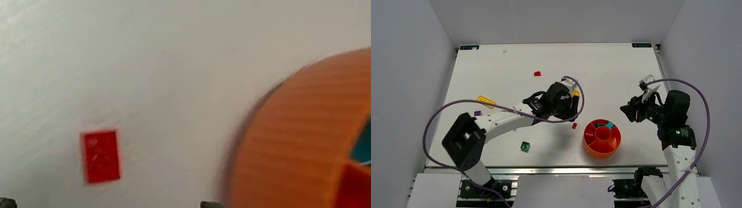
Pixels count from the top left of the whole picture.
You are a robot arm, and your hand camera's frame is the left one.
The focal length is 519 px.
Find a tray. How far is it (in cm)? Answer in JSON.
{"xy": [292, 162], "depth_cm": 19.9}
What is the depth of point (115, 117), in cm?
24.9
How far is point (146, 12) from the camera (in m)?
0.248
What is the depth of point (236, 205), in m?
0.242
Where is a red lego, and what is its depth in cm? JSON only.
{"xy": [102, 157], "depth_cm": 24.1}
